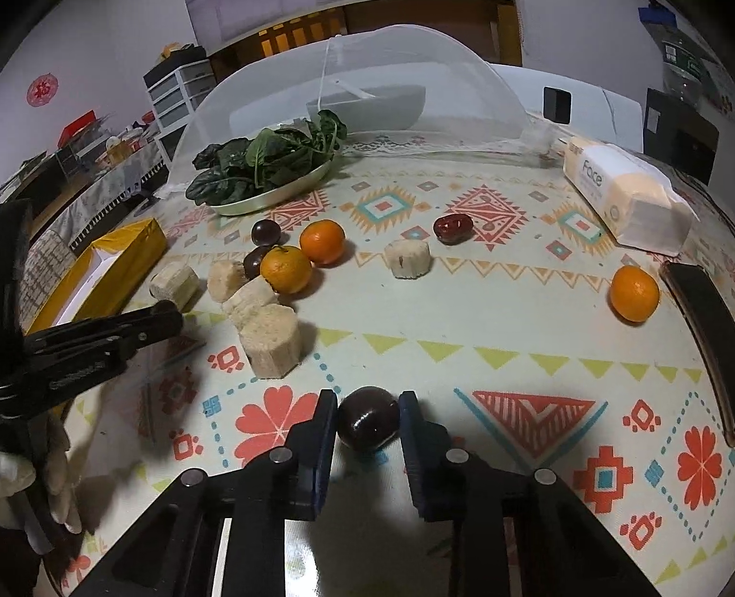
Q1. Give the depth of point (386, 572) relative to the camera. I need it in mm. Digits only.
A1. 78

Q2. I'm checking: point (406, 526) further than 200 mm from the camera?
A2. No.

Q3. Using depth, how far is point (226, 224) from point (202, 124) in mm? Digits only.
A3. 339

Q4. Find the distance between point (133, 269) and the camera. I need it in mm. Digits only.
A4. 249

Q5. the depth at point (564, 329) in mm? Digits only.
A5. 140

